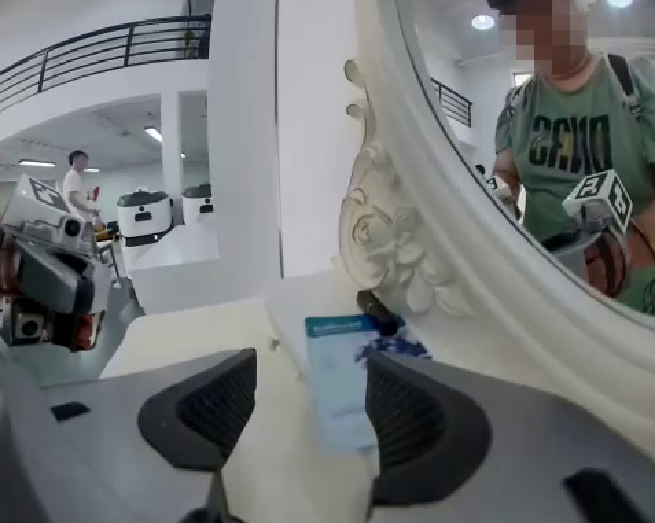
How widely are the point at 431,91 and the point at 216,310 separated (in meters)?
0.511

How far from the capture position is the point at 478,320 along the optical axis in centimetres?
15.4

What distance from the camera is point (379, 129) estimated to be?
0.207 meters

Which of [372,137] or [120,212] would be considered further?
[120,212]

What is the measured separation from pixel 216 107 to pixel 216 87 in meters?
0.081

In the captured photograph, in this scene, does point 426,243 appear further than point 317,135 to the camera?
No

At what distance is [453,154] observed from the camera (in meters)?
0.161

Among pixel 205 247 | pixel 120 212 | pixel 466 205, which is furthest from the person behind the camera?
pixel 120 212

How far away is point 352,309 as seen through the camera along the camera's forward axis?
0.267m

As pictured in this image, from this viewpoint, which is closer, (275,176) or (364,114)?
(364,114)

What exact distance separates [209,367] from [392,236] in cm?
21.4

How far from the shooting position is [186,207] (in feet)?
5.576

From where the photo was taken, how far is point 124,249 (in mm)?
1435

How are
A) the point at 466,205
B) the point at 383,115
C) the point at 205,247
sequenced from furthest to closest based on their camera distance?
the point at 205,247
the point at 383,115
the point at 466,205

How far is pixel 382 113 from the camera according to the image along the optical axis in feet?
0.626

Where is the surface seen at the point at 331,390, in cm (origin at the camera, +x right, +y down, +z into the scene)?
(0.5, 10.3, 15.1)

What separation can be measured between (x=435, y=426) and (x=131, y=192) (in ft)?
8.060

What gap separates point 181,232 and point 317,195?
45.29 inches

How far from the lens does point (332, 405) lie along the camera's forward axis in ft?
0.451

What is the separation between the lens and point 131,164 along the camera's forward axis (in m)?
2.744

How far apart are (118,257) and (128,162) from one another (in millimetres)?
2126

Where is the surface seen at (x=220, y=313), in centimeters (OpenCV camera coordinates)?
(-22.4, 11.3, 39.6)

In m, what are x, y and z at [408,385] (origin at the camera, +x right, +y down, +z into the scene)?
(0.030, 0.045, 0.067)
